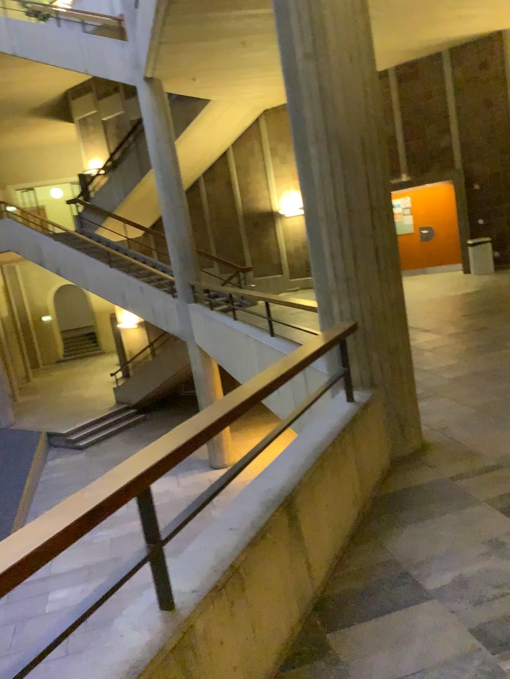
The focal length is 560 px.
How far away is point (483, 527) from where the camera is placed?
102 inches

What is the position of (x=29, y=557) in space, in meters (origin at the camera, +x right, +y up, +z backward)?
(-0.46, -0.46, -1.16)

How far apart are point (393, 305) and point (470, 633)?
1.84 metres

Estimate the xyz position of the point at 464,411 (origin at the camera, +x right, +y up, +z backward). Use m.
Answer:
(1.52, -0.57, -4.08)

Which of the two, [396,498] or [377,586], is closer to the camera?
[377,586]

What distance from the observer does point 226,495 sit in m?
2.23

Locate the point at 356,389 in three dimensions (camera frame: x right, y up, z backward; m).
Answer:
(0.60, -0.34, -3.32)

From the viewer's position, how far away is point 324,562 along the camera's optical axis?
96.3 inches

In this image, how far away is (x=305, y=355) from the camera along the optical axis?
2.55 m

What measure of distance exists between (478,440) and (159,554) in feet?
8.50

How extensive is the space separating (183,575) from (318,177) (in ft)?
7.49

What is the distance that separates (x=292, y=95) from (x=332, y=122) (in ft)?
0.91

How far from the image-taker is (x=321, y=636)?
2082 mm

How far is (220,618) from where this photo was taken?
67.2 inches

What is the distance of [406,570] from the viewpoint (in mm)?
2367

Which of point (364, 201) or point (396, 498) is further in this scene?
point (364, 201)

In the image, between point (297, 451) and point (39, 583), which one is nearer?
point (39, 583)

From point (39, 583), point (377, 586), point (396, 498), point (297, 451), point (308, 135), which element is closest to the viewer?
point (39, 583)

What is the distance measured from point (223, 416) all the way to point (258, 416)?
411 mm

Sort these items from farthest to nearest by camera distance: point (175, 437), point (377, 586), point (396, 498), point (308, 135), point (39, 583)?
point (308, 135)
point (396, 498)
point (377, 586)
point (175, 437)
point (39, 583)

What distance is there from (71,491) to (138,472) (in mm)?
981

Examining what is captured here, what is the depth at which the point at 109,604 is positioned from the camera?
5.12ft

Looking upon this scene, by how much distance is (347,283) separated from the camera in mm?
3279
